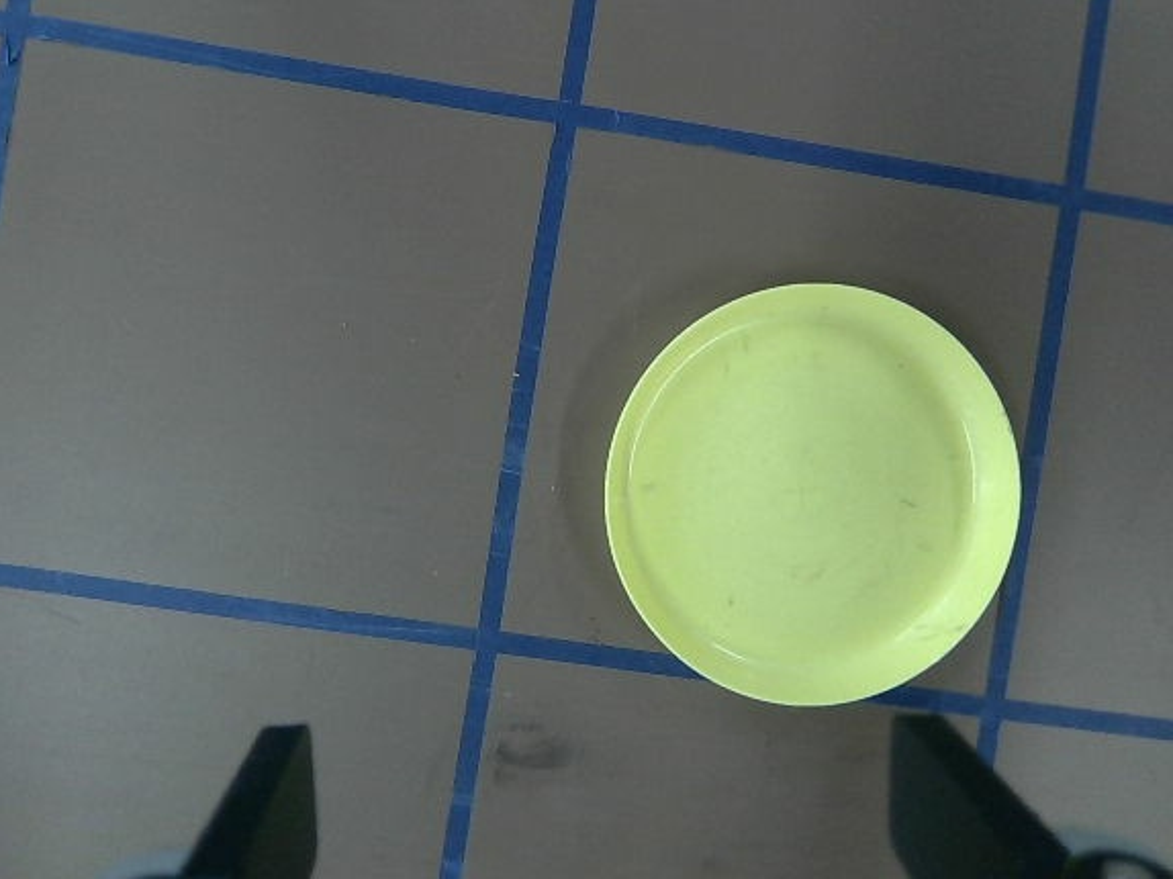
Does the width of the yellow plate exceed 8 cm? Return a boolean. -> True
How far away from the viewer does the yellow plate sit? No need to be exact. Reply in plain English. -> The yellow plate sits 43 cm from the camera.
